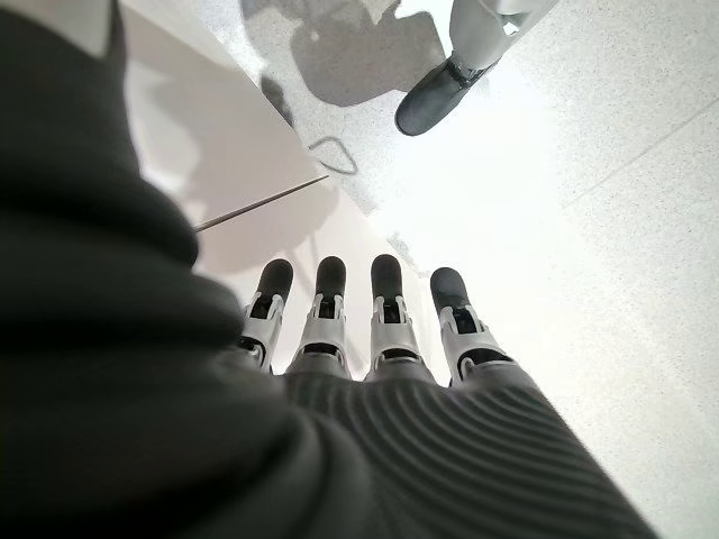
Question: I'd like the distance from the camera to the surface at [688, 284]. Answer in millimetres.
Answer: 549

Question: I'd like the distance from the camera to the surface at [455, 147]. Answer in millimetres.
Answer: 543

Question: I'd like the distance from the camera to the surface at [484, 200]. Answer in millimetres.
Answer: 563

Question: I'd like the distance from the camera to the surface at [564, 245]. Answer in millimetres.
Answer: 566

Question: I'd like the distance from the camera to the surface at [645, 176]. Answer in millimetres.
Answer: 511

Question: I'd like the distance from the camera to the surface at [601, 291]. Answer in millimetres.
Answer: 579

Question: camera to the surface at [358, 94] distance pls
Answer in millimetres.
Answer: 538

